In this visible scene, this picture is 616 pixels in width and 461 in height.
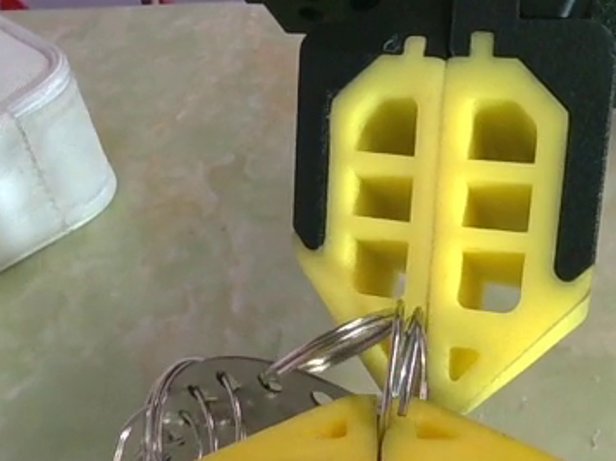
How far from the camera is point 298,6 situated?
0.14 meters

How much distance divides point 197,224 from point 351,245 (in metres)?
0.31

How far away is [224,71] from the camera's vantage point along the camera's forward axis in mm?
557

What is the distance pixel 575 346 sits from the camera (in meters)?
0.30

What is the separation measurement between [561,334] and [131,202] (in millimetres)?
368

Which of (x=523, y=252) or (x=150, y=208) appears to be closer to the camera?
(x=523, y=252)

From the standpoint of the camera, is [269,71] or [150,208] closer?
[150,208]

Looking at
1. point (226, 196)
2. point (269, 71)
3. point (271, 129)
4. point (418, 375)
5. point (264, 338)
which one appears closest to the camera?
point (418, 375)

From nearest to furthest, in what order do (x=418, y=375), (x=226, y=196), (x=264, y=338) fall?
(x=418, y=375)
(x=264, y=338)
(x=226, y=196)

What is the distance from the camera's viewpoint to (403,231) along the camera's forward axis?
0.11m

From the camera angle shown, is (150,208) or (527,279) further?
(150,208)

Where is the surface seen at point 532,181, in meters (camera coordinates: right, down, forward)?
(0.034, -0.007, 0.100)

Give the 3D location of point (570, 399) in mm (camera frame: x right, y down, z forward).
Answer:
(113, 73, 286)

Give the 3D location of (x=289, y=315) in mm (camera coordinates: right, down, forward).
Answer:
(-8, 42, 347)

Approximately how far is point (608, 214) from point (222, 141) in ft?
0.85

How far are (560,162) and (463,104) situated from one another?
1.7 centimetres

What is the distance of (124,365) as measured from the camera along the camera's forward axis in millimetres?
340

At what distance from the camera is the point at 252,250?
38.8 cm

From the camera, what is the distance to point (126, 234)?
0.41 meters

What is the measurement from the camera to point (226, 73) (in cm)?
55.4

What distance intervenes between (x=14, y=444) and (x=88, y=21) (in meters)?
0.48

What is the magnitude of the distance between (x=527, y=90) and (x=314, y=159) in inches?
1.46

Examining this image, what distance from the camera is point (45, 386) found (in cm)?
33.8
